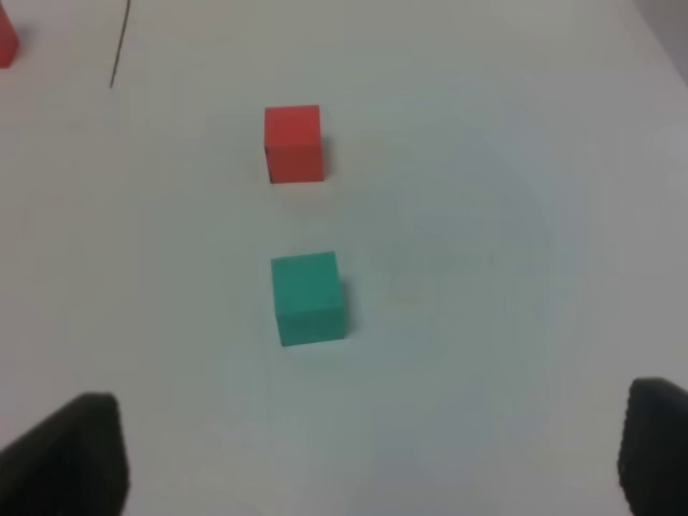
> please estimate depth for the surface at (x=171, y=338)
0.400 metres
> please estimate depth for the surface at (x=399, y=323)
0.411 metres
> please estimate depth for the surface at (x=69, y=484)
0.099 metres
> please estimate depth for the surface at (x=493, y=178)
0.493 metres
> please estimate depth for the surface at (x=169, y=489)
0.344 metres
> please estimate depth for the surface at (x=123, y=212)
0.462 metres
